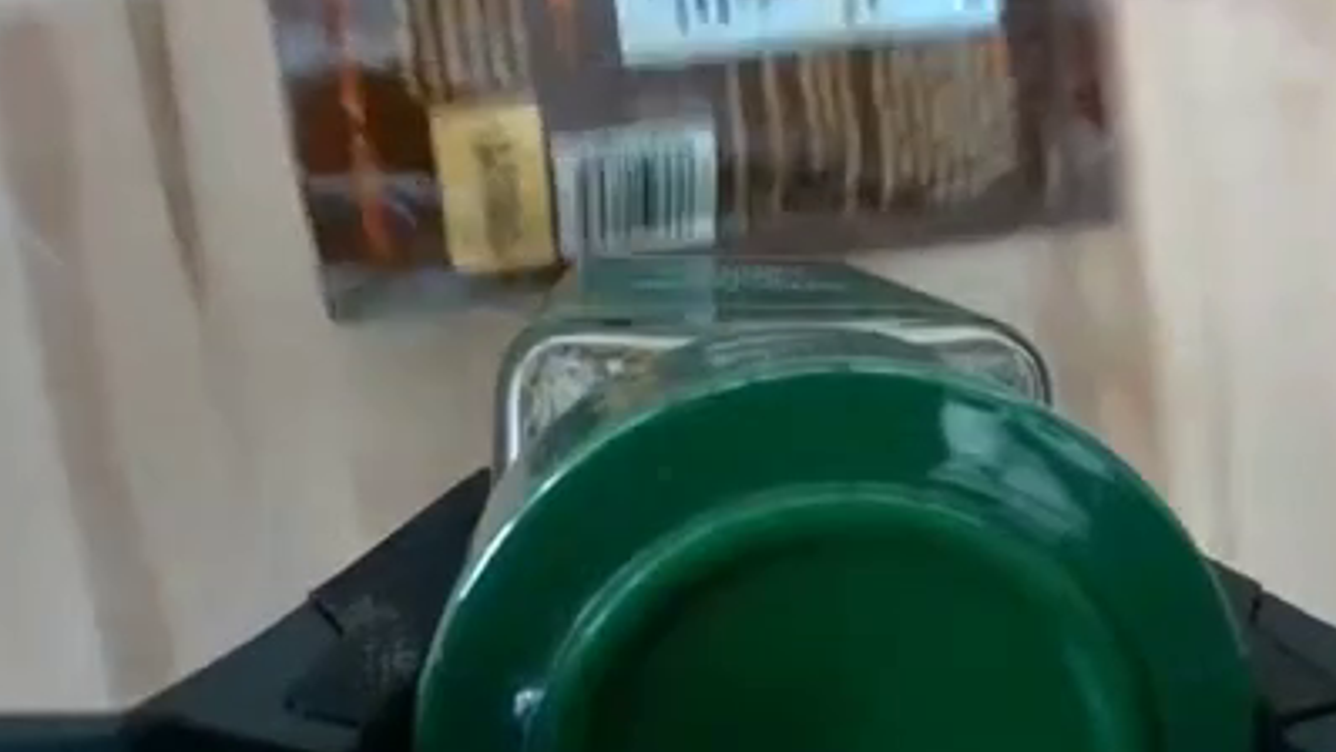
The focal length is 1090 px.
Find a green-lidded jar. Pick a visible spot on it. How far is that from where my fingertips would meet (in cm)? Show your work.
Where the fingertips would meet: pixel (739, 505), depth ≈ 11.0 cm
Green-lidded jar: pixel (837, 673), depth ≈ 6.2 cm
Forward = object depth - fingertip depth = 6.2 - 11.0 = -4.8 cm
Right of the fingertips ≈ 0.1 cm
Down from the fingertips ≈ 0.1 cm
Distance = √(forward² + right² + down²) = √((-4.8)² + 0.1² + 0.1²) = 4.8 cm
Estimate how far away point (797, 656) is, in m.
0.062
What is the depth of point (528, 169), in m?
0.161
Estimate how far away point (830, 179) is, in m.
0.171
